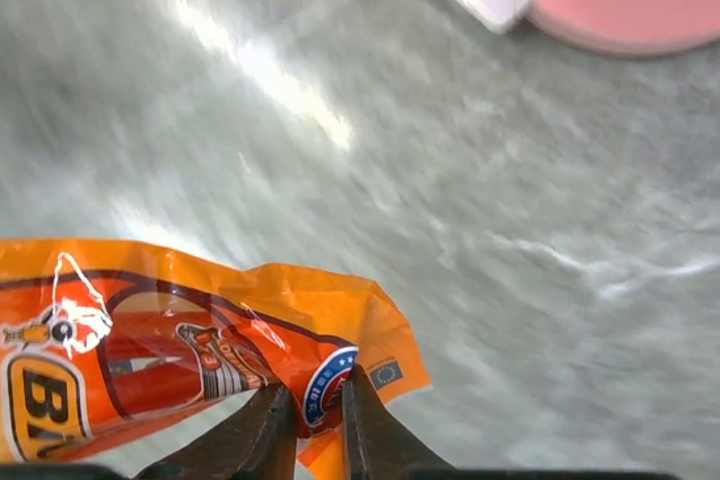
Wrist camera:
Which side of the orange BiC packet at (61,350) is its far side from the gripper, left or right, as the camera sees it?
Left

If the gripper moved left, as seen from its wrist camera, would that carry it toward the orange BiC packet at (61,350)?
Yes

